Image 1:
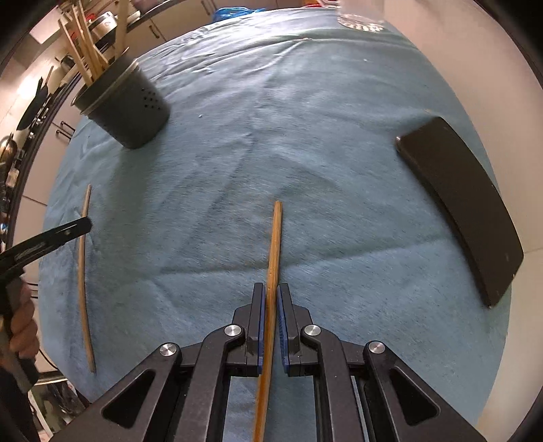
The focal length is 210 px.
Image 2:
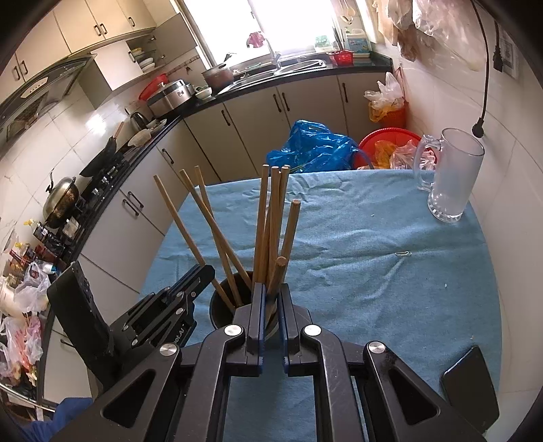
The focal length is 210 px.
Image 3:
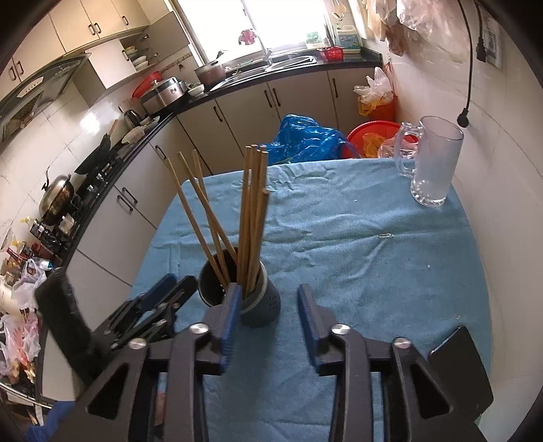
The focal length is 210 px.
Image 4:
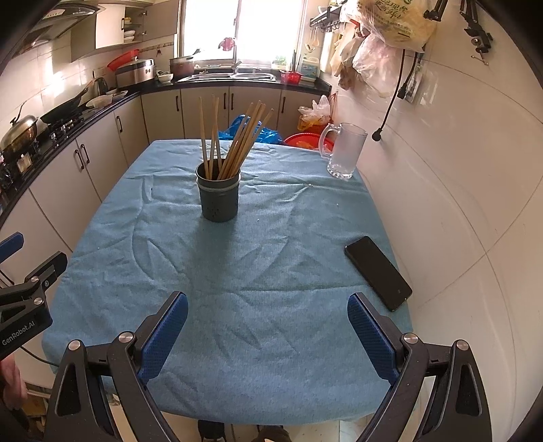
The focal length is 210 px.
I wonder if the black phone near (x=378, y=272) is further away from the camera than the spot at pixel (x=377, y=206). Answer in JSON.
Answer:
{"value": false}
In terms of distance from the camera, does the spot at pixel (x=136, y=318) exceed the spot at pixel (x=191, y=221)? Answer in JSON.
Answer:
{"value": false}
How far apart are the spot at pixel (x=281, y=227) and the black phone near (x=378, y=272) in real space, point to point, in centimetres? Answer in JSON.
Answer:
{"value_cm": 21.4}
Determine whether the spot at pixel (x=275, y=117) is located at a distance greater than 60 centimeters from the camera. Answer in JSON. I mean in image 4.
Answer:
{"value": true}
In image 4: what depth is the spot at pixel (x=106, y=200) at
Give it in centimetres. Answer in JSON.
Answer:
{"value_cm": 40.8}
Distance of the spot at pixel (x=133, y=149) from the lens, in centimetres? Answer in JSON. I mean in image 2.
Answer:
{"value_cm": 110.9}
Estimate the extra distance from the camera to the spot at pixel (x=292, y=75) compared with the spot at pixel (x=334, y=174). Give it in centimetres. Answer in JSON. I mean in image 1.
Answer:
{"value_cm": 3.0}
